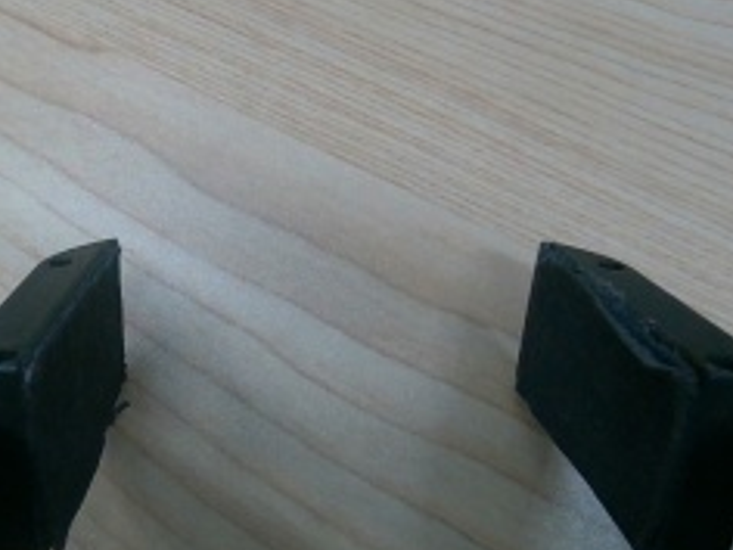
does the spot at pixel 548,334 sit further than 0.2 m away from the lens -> Nope
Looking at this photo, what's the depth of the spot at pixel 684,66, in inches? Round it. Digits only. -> 6
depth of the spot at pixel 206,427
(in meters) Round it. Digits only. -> 0.10
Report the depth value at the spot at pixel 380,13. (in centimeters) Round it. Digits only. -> 15
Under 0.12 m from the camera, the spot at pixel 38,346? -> Yep
